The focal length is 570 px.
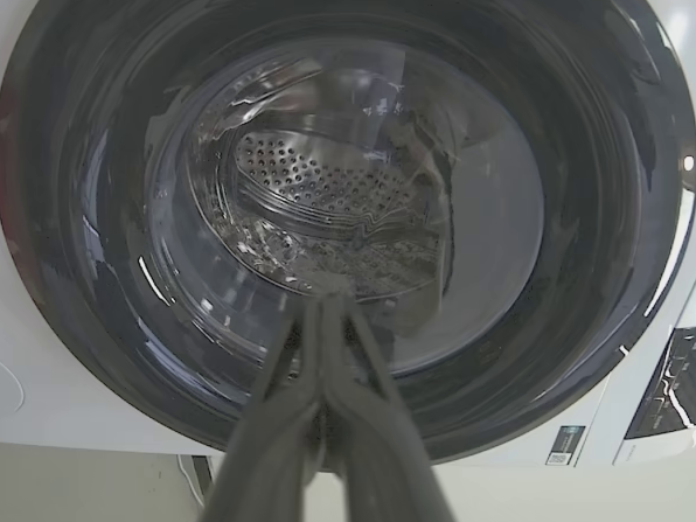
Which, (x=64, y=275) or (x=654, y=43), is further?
(x=64, y=275)

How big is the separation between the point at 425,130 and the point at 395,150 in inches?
1.05

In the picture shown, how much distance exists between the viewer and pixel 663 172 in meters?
0.360

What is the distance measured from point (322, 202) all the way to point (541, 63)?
188 mm

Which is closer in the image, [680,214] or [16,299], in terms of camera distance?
[680,214]

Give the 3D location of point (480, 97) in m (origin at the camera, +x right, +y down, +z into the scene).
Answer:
(0.086, -0.108, 0.369)

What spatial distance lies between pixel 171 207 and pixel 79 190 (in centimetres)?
6.6

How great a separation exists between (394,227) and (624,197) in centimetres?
16.4

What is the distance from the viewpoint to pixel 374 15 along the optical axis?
33.0cm

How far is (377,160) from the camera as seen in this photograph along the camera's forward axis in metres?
0.419

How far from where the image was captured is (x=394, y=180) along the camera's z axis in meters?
0.428

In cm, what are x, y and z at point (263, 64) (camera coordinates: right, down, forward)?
(-5.6, -12.9, 36.3)

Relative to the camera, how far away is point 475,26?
1.068 feet

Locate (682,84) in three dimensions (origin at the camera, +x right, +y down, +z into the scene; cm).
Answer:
(19.4, -10.3, 32.7)

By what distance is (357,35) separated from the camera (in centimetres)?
34.4

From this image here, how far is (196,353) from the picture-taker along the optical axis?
48.1 centimetres

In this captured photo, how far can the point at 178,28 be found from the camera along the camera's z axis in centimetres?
32.8

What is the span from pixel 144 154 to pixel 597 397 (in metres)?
0.447

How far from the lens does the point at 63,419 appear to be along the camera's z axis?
0.601 metres

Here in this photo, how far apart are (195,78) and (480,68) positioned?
0.182m
